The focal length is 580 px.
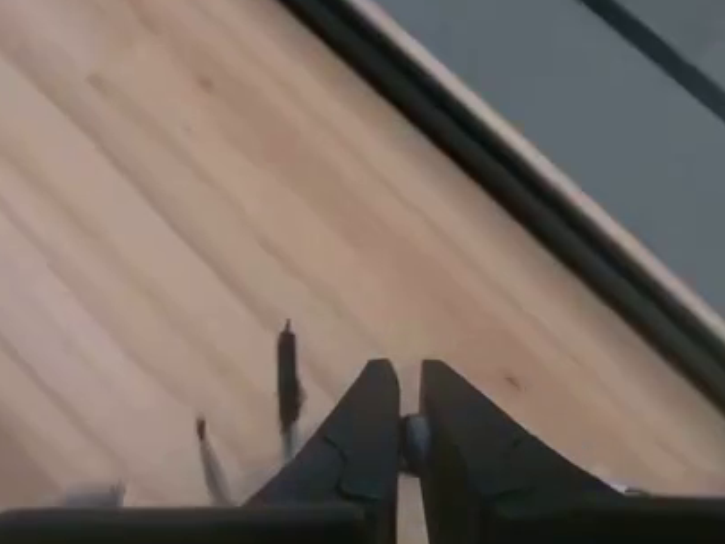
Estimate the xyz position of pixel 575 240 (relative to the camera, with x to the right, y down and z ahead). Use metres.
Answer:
(0.108, -0.016, 0.298)

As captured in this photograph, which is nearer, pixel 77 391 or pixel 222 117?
pixel 77 391

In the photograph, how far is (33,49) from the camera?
30.7 centimetres

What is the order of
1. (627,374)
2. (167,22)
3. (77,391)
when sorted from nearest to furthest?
(77,391) → (627,374) → (167,22)

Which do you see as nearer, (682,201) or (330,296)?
(330,296)

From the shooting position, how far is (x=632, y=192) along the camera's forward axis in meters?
1.31

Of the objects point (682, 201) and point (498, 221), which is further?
point (682, 201)

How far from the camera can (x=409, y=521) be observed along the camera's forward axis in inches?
10.27

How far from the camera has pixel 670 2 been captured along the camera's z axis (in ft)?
4.72

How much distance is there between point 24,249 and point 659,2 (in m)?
1.60

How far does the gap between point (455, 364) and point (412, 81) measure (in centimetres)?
14.9

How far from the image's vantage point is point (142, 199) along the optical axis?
0.954 ft

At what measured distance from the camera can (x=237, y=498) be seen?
0.845 feet

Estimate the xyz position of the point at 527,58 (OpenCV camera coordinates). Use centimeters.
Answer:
(38.3, -49.8, 137.3)

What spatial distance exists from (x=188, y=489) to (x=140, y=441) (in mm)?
31

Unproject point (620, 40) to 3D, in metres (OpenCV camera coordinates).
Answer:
(0.615, -0.553, 1.411)

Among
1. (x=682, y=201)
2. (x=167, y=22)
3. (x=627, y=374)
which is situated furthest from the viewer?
(x=682, y=201)

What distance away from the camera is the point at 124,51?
0.31 metres

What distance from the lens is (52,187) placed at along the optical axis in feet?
0.94

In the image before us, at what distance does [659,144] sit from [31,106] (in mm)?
1367

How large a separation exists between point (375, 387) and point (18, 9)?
13.07 inches

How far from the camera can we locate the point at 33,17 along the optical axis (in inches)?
12.29

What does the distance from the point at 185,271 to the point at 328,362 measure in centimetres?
8.3
